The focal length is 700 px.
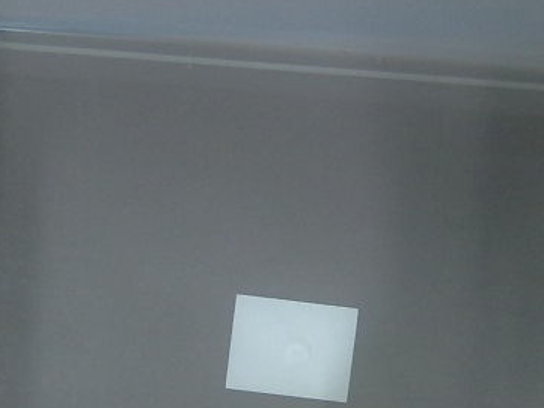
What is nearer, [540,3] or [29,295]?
[540,3]

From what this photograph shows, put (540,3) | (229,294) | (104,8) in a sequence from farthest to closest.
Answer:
(229,294), (104,8), (540,3)

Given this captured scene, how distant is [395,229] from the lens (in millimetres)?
256

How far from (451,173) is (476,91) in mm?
31

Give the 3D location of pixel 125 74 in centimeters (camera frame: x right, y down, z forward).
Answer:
(-5.2, -4.6, 25.2)

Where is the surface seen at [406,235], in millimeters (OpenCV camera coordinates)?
(48, 12, 256)

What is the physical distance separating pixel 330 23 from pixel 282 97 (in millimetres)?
34

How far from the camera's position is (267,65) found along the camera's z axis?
255 mm

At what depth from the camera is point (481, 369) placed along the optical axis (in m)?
0.255

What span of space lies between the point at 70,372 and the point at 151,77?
0.359ft

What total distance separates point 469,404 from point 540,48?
12.6cm

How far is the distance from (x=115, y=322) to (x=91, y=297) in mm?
13

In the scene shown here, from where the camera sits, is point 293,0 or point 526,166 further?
point 526,166

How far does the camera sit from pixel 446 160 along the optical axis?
25.9 cm

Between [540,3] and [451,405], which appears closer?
[540,3]

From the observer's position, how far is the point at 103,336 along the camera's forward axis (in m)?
0.245

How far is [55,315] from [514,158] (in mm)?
175

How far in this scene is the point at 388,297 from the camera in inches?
9.99

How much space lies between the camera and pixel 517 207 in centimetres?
25.9

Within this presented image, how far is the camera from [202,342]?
9.76 inches

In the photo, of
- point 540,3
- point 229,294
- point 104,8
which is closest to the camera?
point 540,3

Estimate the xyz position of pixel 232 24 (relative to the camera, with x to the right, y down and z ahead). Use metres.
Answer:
(-0.013, -0.059, 0.239)

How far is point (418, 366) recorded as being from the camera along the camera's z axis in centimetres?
25.3
